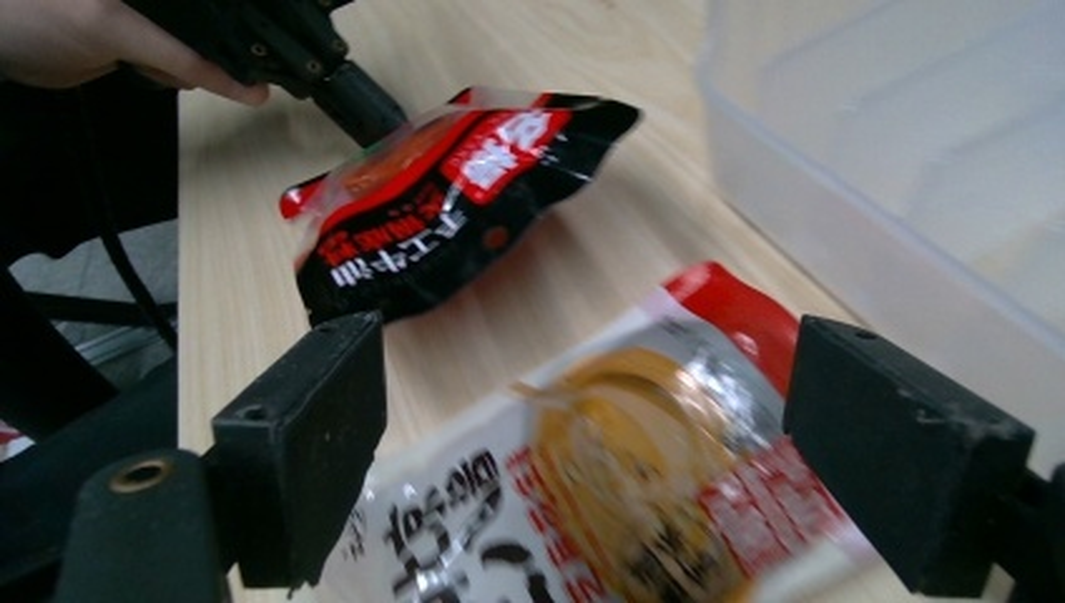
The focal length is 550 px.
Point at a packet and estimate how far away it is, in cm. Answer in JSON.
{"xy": [413, 217], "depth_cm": 17.7}
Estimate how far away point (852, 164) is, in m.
0.202
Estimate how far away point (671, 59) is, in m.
0.267
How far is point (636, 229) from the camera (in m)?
0.209
